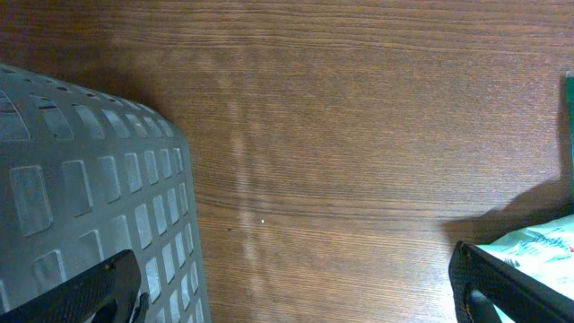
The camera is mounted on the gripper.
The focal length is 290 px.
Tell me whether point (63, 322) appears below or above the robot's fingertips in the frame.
Point (63, 322) appears below the robot's fingertips in the frame.
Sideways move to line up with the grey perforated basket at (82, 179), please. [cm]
I'd say 9.8 centimetres left.
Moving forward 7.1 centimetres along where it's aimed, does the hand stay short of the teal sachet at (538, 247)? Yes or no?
yes
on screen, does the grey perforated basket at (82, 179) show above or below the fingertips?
In the photo, the grey perforated basket at (82, 179) is above the fingertips.
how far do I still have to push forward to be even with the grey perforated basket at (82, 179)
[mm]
The grey perforated basket at (82, 179) is 50 millimetres ahead.
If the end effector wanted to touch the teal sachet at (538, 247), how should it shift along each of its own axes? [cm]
Using the gripper's own axes, the move from the fingertips to the teal sachet at (538, 247) is 21.2 centimetres right, 9.9 centimetres down and 11.7 centimetres forward.
